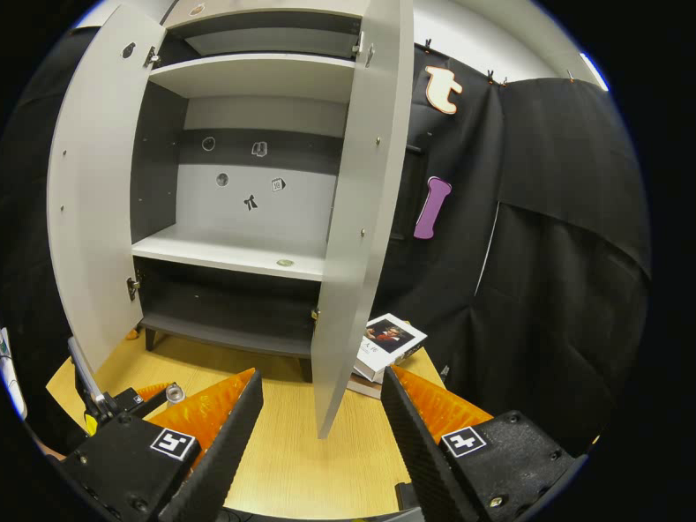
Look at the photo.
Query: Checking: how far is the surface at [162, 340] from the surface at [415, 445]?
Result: About 775 mm.
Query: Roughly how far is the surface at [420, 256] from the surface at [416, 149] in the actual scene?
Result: About 513 mm.
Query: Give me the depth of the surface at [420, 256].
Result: About 1125 mm.
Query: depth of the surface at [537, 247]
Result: About 863 mm.
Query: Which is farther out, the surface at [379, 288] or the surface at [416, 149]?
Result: The surface at [379, 288].
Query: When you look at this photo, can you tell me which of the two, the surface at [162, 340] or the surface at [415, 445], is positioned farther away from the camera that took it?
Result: The surface at [162, 340].
